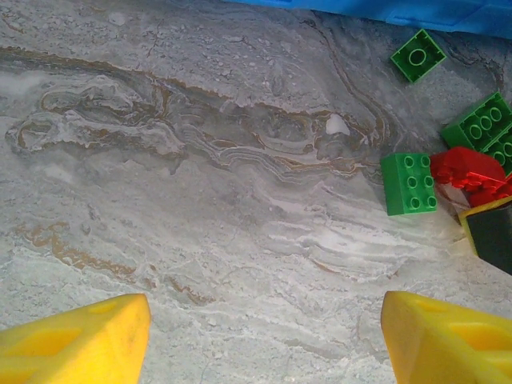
Question: If the robot was trying to centre the green brick at (482, 130), did its aim overshoot to the left?
Answer: yes

Question: To move the green lego at (408, 179) off the picture by the shortest route, should it be slid right or left?
Answer: right

